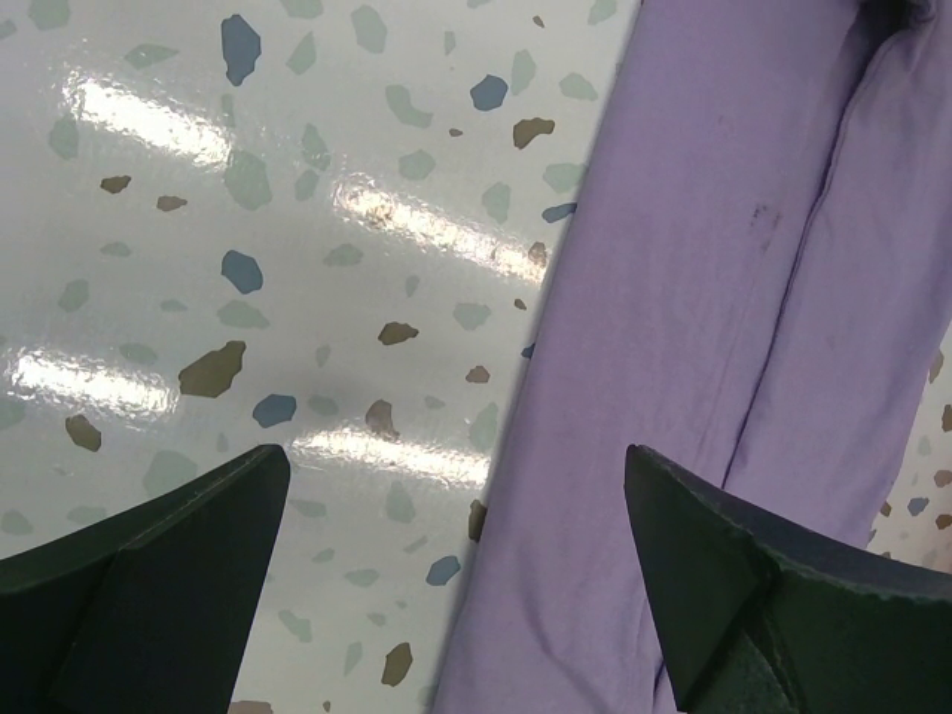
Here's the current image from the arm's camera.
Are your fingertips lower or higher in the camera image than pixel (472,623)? Higher.
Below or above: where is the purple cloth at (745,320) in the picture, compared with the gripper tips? Above.
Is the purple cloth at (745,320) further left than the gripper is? No.
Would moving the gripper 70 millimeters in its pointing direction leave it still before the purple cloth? Yes.
